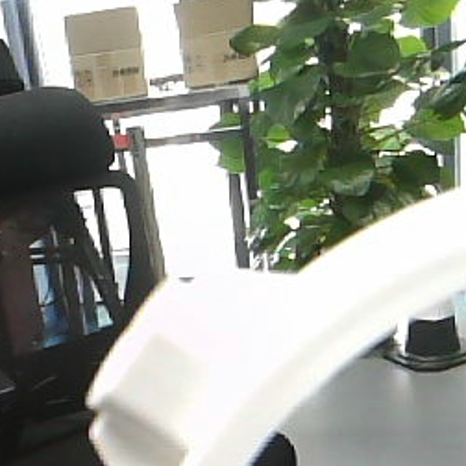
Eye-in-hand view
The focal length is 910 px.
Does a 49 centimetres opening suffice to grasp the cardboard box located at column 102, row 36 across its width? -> yes
